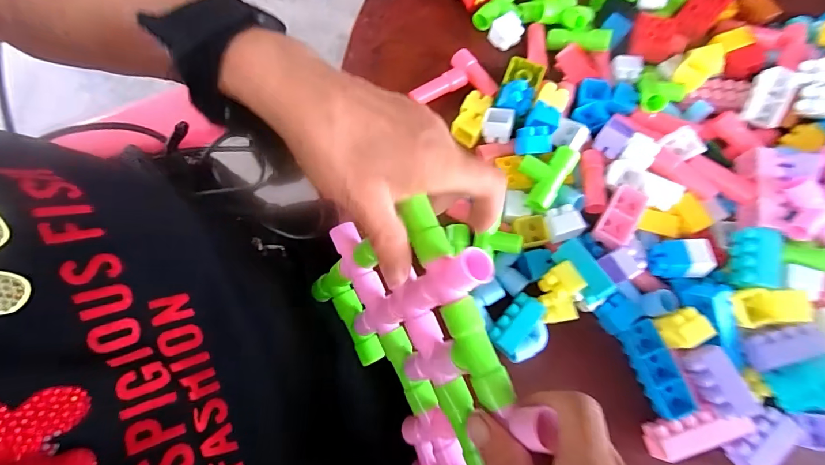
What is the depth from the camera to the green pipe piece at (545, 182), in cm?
34.1
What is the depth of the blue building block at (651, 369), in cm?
31.8
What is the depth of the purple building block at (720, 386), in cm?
29.3
